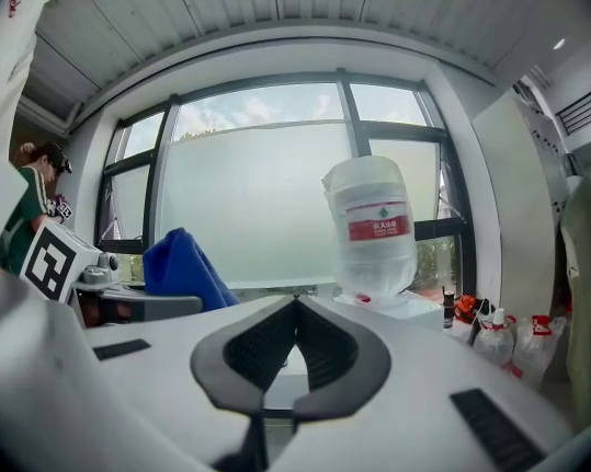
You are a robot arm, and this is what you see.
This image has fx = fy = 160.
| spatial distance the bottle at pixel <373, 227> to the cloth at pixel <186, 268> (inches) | 16.9 |
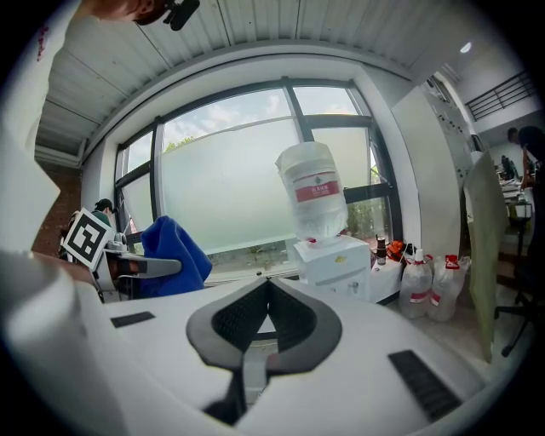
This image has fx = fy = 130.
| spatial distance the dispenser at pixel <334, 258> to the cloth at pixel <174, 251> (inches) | 20.0 |
